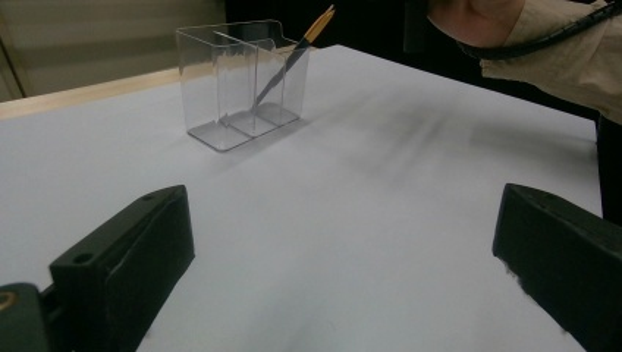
Input: Estimate depth: point (13, 150). In centimeters, please. Tell me briefly.
Output: Point (13, 150) lies at roughly 27.4 centimetres from the camera.
Input: Tell me if point (357, 43) is nearer to the camera than 200 centimetres.
Output: yes
Input: Give me the depth of point (520, 214). In centimeters, please. Tell me briefly.
Output: From the viewpoint of this photo, point (520, 214) is 7.4 centimetres away.
